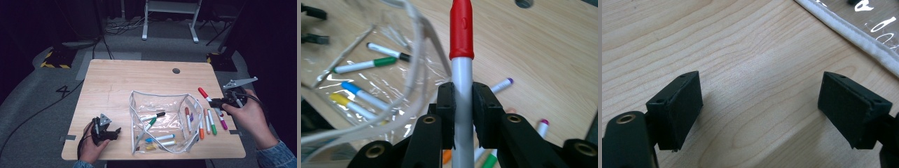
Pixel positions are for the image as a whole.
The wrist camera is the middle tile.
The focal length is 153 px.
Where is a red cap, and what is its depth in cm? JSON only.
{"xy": [461, 31], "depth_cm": 11.0}
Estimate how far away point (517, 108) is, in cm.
30.5
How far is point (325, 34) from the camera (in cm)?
38.1
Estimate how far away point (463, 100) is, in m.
0.103
